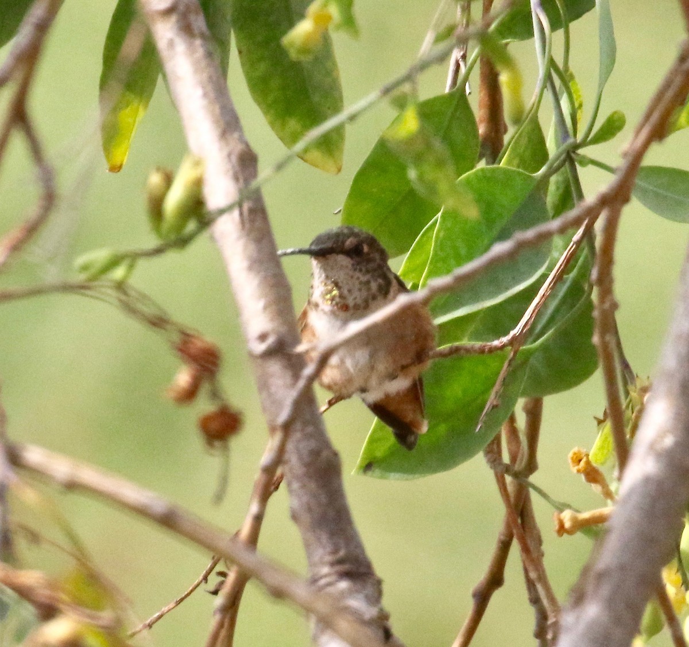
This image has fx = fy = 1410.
From the viewpoint of this photo, the green leaf at x=446, y=420 is 38.7 centimeters away.
The scene depth at the spot at x=459, y=130 is 40.1 centimeters.
Between the spot at x=306, y=507 and the spot at x=320, y=88, the greater distance from the camera belongs to the spot at x=320, y=88.
The 3D distance between the spot at x=320, y=88 and the green leaf at x=446, y=420 comes to 10.0 centimeters.
The segment joining the spot at x=221, y=191 and the spot at x=306, y=507 has a length of 7.3 centimeters.
From where the picture was taken, the spot at x=221, y=191 is about 30.8 centimeters away.
